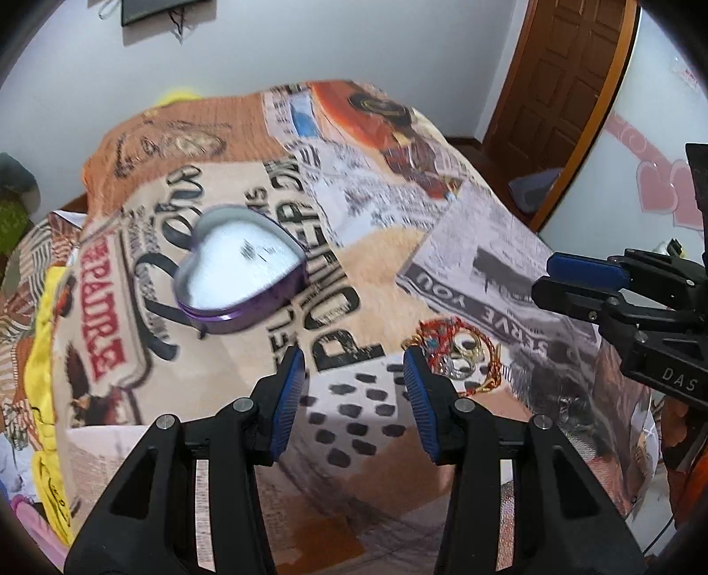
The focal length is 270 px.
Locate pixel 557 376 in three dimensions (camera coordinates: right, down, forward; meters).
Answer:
(0.143, 0.064, 0.144)

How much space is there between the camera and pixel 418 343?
0.164 meters

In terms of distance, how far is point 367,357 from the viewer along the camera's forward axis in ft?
0.500

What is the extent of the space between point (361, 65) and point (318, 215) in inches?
53.47

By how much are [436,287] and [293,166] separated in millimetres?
218

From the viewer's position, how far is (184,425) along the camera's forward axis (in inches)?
2.62

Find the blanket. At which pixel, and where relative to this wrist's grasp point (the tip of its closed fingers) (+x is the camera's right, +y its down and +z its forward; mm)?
[398, 221], offset (41, -94, 116)

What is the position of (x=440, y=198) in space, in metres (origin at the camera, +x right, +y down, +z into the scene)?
(0.113, -0.115, 0.336)

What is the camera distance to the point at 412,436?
0.121 m

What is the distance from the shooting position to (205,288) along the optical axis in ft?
0.584

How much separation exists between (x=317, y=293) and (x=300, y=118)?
1.694 ft

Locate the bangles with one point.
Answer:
[456, 350]

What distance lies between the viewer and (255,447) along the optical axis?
0.209 feet

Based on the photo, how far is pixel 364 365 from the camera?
14.9 centimetres

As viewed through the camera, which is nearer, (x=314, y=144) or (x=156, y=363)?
(x=156, y=363)

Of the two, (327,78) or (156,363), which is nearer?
(156,363)

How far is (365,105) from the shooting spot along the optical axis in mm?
540

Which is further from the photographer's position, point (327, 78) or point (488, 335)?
point (327, 78)

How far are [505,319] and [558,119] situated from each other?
1.856 meters
